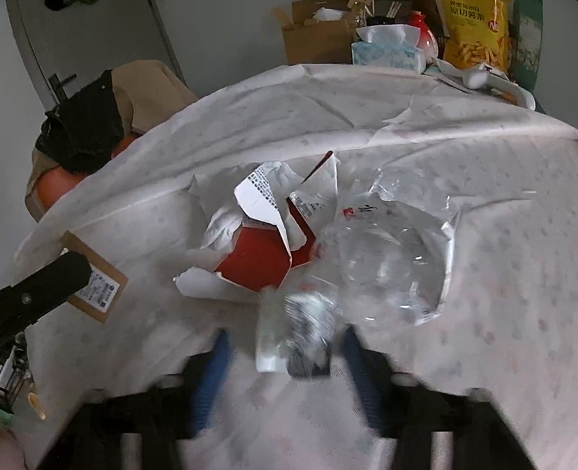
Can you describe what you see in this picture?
A pale, wrinkled surface holds a torn red and white wrapper and crumpled clear plastic, with blurry dark gripper fingers in the foreground and assorted items along the far edge.
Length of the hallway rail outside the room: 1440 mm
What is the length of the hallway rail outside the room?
The hallway rail is 1440 mm long.
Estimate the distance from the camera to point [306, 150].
around 9.2 inches
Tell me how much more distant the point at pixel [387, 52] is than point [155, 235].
around 7.3 inches
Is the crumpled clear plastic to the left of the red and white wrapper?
No, it's to the right.
